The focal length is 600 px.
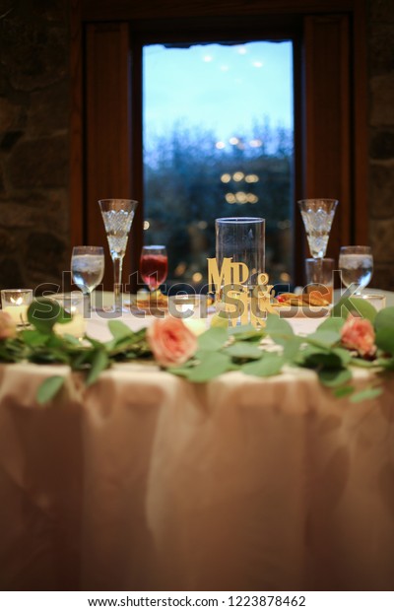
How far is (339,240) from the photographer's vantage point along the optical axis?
3119 mm

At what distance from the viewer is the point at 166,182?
5473 mm

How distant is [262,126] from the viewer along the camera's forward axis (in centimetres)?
464

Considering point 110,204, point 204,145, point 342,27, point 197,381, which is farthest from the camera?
point 204,145

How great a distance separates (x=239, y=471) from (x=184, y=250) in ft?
16.0

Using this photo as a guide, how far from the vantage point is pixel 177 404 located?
0.72 m

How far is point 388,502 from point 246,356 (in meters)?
0.25

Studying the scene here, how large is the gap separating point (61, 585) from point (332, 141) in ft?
9.02

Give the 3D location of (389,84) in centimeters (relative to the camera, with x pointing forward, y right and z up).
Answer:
(302, 97, 111)

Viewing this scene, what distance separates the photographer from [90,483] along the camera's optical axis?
2.47 ft

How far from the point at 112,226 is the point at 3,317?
637mm

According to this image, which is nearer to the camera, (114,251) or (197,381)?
(197,381)

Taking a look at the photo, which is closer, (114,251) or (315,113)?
(114,251)

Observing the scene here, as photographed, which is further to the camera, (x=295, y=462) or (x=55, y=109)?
(x=55, y=109)

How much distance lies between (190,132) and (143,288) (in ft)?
6.22

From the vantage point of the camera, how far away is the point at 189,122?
15.7ft

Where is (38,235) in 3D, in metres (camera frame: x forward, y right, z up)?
(3.24, -0.85, 0.38)

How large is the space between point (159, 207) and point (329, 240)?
264cm

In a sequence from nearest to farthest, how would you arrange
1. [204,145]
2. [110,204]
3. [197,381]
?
[197,381] → [110,204] → [204,145]

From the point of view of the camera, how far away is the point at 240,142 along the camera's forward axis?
4.94 meters

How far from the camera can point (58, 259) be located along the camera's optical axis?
127 inches

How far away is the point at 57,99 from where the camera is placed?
319 cm

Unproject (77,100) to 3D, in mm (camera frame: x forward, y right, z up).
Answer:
(3186, -635, 1090)
